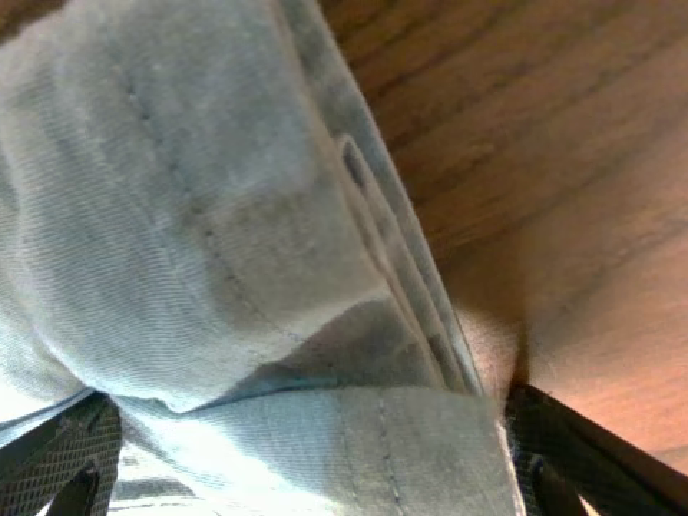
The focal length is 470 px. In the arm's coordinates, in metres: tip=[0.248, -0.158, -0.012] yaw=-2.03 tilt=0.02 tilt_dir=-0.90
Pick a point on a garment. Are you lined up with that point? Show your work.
Garment: pixel (139, 241)
Spot straight below the gripper: (308, 426)
Gap right in the picture ≈ -0.026 m
Gap up in the picture ≈ 0.043 m
Picture right, in the arm's axes = (cos(yaw), sin(yaw)) = (cos(-2.03), sin(-2.03)) = (-0.443, -0.896)
Picture up, in the arm's axes = (-sin(yaw), cos(yaw)) = (0.896, -0.443)
Move = gap right · picture right + gap up · picture up = -0.026 · (-0.443, -0.896) + 0.043 · (0.896, -0.443) = (0.050, 0.004) m
New position = tip + move = (0.248, -0.158) + (0.050, 0.004) = (0.298, -0.154) m
Distance to move = √(0.050² + 0.004²) = 0.050 m
Lined up (within 0.02 m)? 0.050 ≥ 0.02, so no
